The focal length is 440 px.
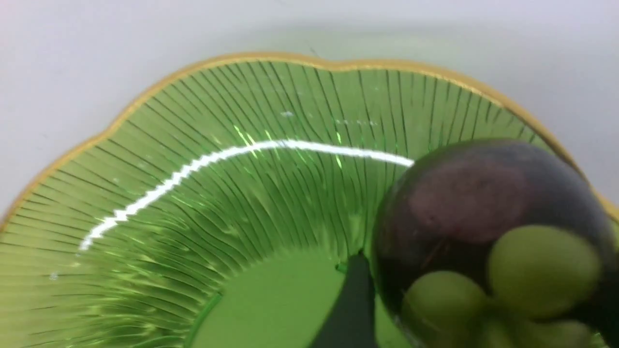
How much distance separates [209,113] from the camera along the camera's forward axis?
201 millimetres

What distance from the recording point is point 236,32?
0.759 ft

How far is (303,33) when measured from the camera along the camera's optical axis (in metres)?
0.223

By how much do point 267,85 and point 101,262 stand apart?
110 mm

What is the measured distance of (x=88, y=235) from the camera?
0.198 meters

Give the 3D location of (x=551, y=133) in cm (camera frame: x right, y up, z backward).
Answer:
(9.9, 2.1, -18.7)

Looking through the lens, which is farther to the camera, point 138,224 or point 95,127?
point 95,127

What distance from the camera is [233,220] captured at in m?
0.206

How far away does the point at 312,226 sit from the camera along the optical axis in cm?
20.1

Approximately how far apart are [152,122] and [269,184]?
0.200 feet

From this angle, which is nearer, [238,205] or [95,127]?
[238,205]

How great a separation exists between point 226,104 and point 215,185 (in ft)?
0.123

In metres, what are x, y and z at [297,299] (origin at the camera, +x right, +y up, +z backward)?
(-0.010, -0.053, -0.198)

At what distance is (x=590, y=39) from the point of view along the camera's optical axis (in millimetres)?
191

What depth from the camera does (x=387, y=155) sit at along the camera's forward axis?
188mm

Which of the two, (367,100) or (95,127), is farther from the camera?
(95,127)

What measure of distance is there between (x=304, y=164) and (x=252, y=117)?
0.032 meters

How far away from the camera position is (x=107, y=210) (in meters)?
0.199

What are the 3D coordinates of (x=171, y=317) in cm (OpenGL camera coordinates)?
(-7.0, -6.4, -20.8)

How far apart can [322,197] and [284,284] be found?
4.4 centimetres
